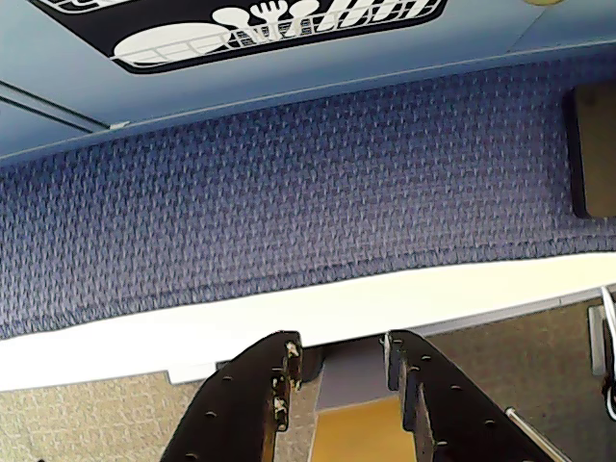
| the spot at (2, 270) camera distance | 321 millimeters. |
| the spot at (121, 290) camera distance | 322 millimeters. |
| the spot at (601, 94) camera distance | 294 millimeters. |
| the spot at (482, 123) camera distance | 308 millimeters. |
| the spot at (45, 212) camera distance | 317 millimeters. |
